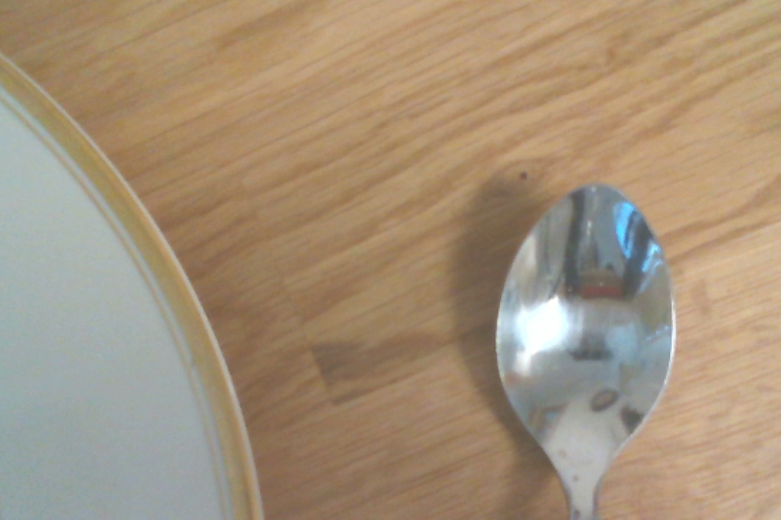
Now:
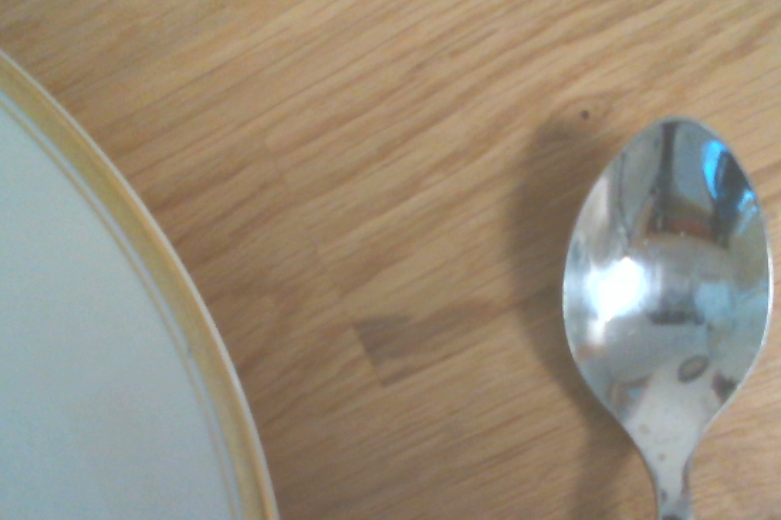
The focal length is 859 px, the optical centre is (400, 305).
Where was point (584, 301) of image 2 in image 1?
[514, 337]
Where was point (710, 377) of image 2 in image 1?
[618, 408]
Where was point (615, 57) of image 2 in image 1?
[552, 128]
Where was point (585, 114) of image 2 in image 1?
[523, 175]
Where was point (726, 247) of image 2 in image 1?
[635, 297]
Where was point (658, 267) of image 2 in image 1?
[579, 311]
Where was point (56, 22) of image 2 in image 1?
[59, 65]
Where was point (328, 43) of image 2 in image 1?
[303, 99]
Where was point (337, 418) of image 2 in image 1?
[291, 431]
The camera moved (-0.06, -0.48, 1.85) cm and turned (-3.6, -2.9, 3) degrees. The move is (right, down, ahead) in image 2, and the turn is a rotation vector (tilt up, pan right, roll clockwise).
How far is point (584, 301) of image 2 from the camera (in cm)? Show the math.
Match in image 1: (514, 337)
Lens distortion: small
Without the rotation = (514, 337) rotated by (3.6, 2.9, -3) degrees = (559, 276)
Shift in x = 559 − 584 = -25 px
Pixels from centre = 559 − 400 = 159 px
Depth = (focal length × move right − pixels from centre × move ahead) ÷ shift = (859 × (-0.06) − 159 × 1.85) ÷ (-25) = (-51.54 − 294.15) ÷ (-25) = -345.69 ÷ (-25) = 13.8 cm
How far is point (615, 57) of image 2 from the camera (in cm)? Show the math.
Match in image 1: (552, 128)
Lens distortion: small
Without the rotation = (552, 128) rotated by (3.6, 2.9, -3) degrees = (589, 60)
Shift in x = 589 − 615 = -26 px
Pixels from centre = 589 − 400 = 189 px
Depth = (focal length × move right − pixels from centre × move ahead) ÷ shift = (859 × (-0.06) − 189 × 1.85) ÷ (-26) = (-51.54 − 349.65) ÷ (-26) = -401.19 ÷ (-26) = 15.4 cm
